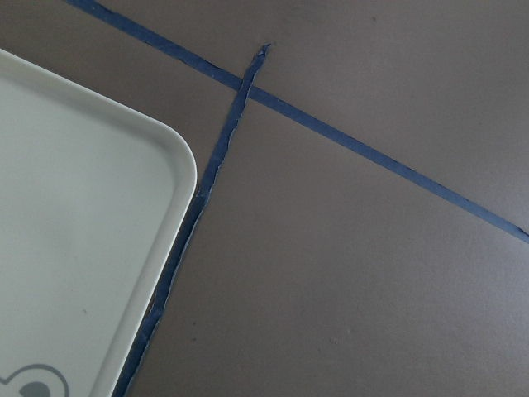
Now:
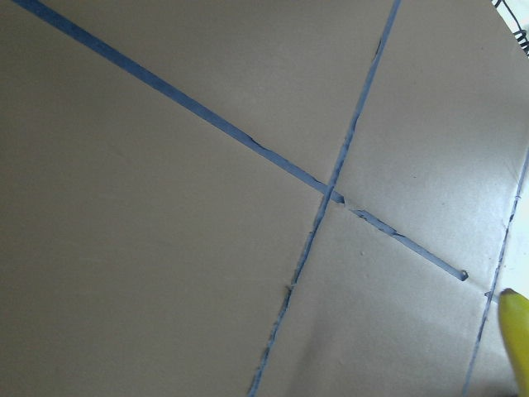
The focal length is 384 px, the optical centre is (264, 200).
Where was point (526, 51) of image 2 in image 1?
out of view
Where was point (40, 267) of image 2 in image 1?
[382, 376]
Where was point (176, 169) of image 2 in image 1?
[468, 271]
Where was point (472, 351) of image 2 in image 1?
out of view
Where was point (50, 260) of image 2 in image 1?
[388, 369]
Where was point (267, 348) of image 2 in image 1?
out of view
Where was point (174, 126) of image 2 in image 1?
[463, 231]
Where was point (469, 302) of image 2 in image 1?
out of view
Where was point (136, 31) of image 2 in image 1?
[429, 151]
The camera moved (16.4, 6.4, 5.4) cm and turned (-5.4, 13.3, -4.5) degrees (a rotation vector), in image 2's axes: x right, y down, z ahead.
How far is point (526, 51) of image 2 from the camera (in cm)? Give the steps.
Match in image 1: out of view, so can't triangulate
Estimated depth ~ 65.4 cm
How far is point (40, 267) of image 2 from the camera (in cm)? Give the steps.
Match in image 1: (382, 376)
Lens distortion: small
With the camera's turn undone = (382, 376) rotated by (5.4, -13.3, 4.5) degrees = (275, 333)
Disparity in x = 275 - 40 = 235 px
Pixels from centre = 275 - 264 = 11 px
Depth = (focal length * move right - pixels from centre * move ahead) / disparity = (384 * 16.4 - 11 * 5.4) / 235 = (6297.6 - 59.4) / 235 = 6238.2 / 235 = 26.5 cm
